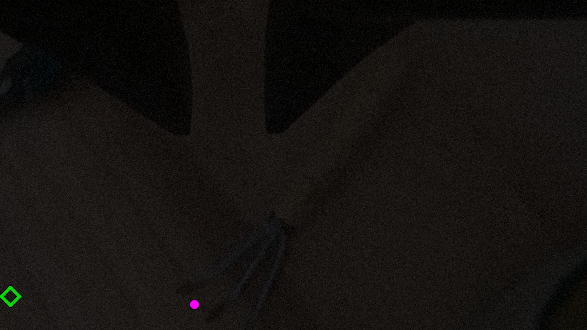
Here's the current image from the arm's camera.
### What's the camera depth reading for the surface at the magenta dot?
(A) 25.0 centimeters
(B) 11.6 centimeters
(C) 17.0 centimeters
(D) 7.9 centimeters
A

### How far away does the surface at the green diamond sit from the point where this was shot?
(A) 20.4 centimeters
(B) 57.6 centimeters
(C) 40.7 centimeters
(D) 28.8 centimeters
D

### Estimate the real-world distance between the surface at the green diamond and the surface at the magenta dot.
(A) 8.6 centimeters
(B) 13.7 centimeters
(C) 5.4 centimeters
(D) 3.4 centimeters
B

